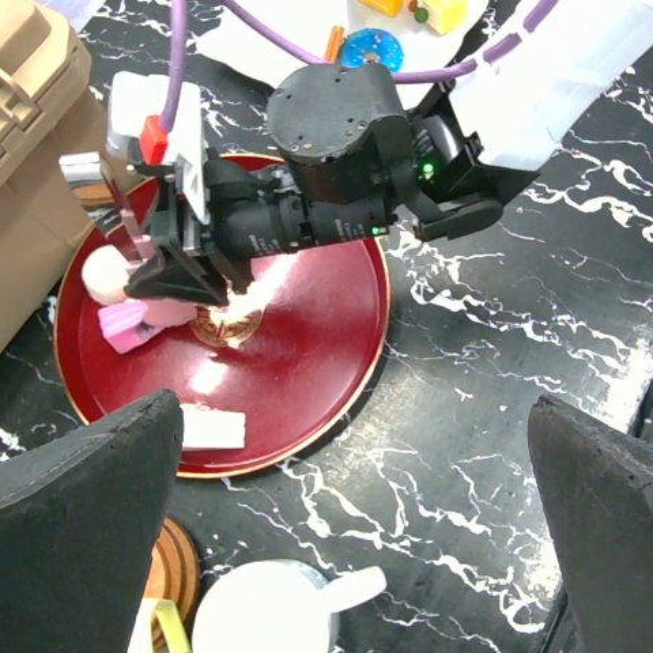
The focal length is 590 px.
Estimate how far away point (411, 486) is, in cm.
47.7
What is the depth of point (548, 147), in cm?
34.3
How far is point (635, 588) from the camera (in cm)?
9.1
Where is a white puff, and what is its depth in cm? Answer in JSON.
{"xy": [102, 272], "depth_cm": 52.8}
